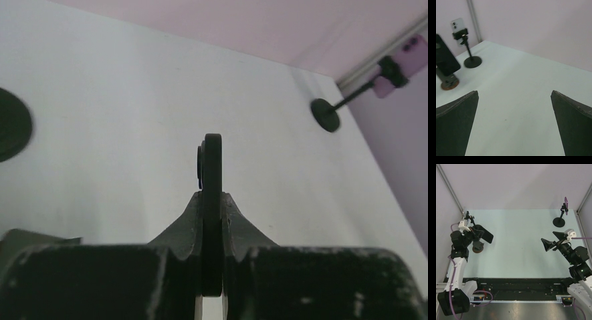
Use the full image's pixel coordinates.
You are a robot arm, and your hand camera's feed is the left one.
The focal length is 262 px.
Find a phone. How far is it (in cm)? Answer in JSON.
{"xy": [213, 158], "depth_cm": 11.5}
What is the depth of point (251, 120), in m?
0.590
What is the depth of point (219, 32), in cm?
61.0
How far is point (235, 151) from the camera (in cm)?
52.0
